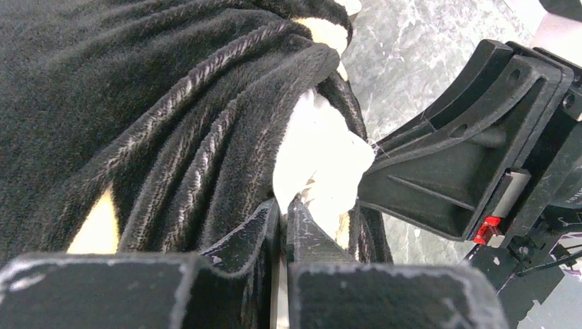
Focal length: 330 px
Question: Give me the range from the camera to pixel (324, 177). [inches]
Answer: 6.4 inches

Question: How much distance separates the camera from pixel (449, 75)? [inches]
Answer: 20.6 inches

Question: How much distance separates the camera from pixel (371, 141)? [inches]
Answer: 18.3 inches

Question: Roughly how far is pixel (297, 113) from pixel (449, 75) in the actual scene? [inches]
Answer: 17.9 inches

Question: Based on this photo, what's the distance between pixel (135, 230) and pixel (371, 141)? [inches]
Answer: 15.0 inches

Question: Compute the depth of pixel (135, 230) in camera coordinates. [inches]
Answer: 5.2 inches

